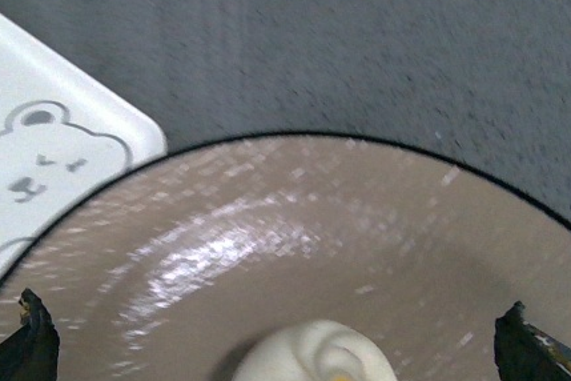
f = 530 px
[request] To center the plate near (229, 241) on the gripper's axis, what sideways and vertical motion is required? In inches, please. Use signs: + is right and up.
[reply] (-0.2, -1.6)
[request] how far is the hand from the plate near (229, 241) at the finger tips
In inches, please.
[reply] 4.2
